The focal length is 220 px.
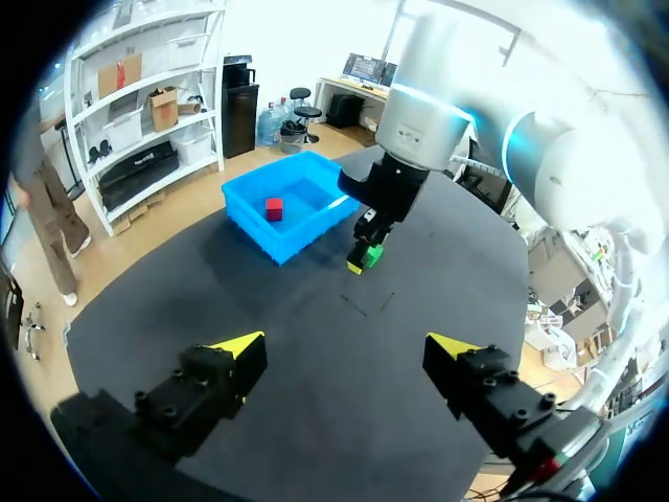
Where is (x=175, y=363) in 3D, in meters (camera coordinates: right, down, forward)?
(-0.226, 0.143, 0.202)

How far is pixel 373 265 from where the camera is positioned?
0.383m

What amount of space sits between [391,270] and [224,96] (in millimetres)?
1850

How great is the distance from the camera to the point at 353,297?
33.4 centimetres

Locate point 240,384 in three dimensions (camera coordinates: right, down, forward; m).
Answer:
(-0.044, 0.054, 0.074)

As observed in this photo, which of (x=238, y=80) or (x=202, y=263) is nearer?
(x=202, y=263)

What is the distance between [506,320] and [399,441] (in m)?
0.348

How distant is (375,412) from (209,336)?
0.242 metres

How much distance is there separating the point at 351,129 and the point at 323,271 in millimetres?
2939

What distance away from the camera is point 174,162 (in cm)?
117.2

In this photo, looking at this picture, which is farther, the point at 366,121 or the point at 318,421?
the point at 366,121

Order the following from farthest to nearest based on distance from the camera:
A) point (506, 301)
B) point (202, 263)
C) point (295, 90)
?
point (295, 90) → point (506, 301) → point (202, 263)

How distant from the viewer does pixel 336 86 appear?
7.288ft

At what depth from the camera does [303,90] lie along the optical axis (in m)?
1.825

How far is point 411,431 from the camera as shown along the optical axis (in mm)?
219

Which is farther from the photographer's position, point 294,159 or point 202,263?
point 294,159

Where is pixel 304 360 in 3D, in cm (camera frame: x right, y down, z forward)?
(-5.1, 13.5, 25.8)

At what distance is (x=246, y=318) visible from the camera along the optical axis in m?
0.273

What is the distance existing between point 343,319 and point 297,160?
33.7 cm

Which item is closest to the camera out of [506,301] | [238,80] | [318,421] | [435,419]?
[318,421]

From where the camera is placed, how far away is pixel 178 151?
1.202 meters

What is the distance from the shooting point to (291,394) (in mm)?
226

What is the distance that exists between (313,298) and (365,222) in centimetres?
13.4
